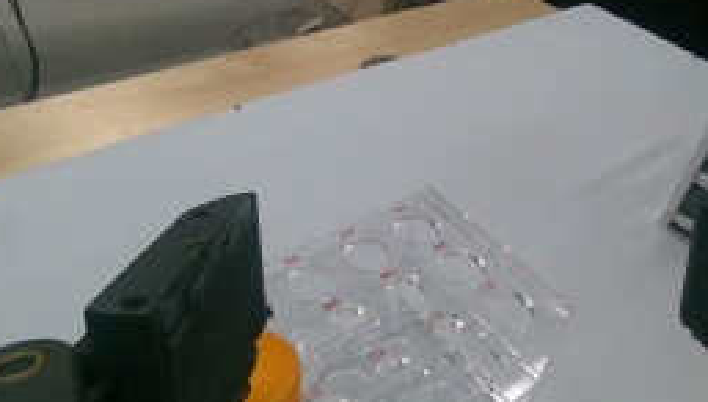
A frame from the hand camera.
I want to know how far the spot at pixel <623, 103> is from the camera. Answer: The depth is 45.0 cm.
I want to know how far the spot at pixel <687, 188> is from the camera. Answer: The depth is 32.0 cm.
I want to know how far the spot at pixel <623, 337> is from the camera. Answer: The depth is 27.8 cm.
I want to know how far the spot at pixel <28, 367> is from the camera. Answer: The depth is 6.6 cm.
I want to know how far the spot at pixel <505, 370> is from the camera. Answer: The depth is 18.8 cm.
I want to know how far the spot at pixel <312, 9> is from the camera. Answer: The depth is 219.5 cm.
